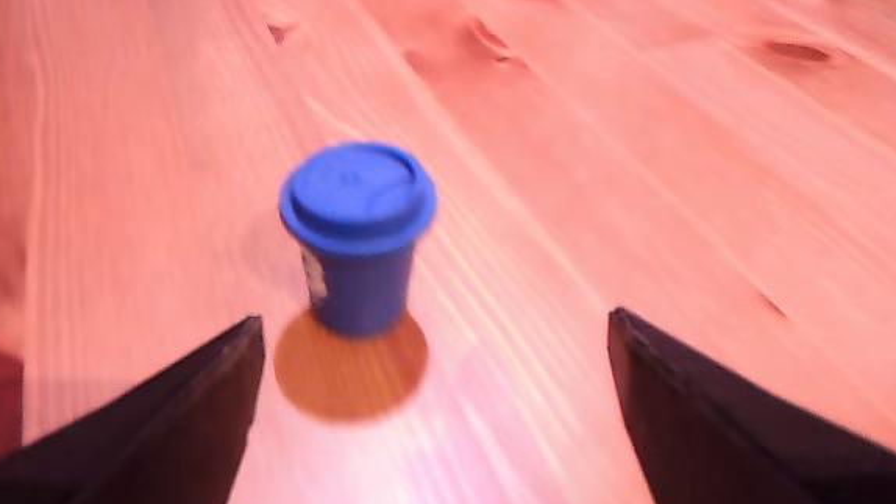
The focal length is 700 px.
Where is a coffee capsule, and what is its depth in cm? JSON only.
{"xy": [355, 237], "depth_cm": 15.2}
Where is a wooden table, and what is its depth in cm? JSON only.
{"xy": [603, 77], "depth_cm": 28.5}
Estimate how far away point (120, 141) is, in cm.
24.0
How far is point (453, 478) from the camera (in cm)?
15.1
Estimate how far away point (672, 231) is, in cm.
21.4
